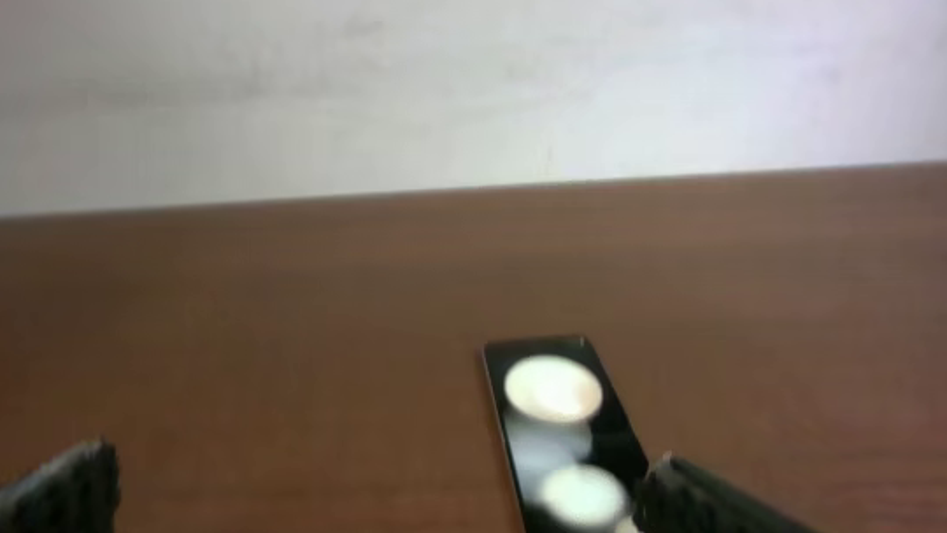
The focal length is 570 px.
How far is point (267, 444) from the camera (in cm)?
32.2
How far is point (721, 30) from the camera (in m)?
0.524
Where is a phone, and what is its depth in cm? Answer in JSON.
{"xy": [577, 461], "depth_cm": 29.1}
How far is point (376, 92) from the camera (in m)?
0.563
